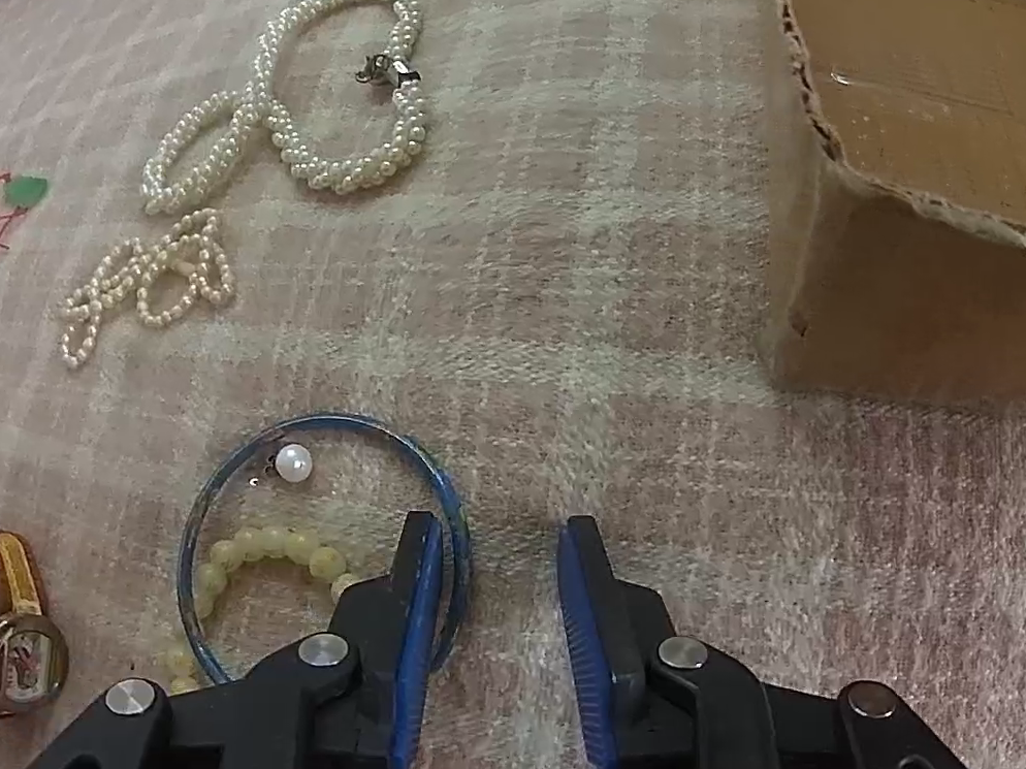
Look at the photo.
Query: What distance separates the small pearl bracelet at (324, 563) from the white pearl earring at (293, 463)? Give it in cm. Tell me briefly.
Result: About 2.4 centimetres.
